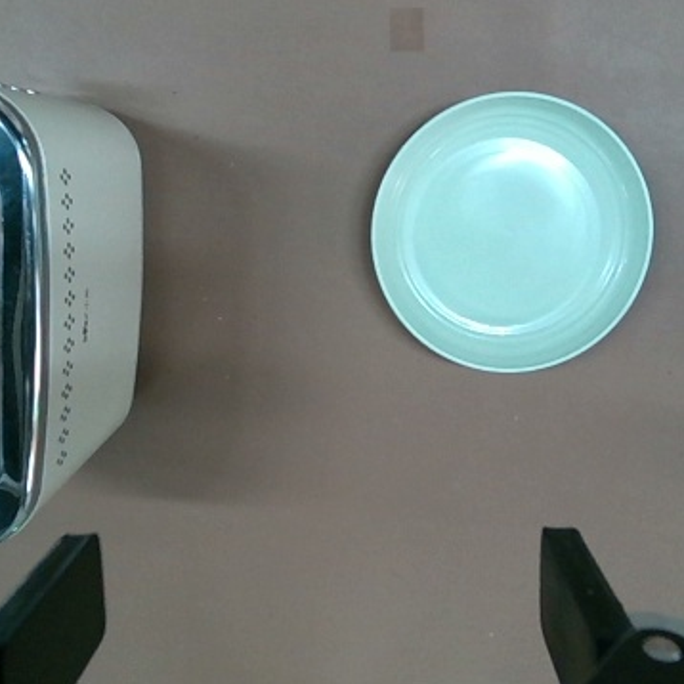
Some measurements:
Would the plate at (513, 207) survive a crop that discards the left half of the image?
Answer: yes
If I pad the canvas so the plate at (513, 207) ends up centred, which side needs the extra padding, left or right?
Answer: right
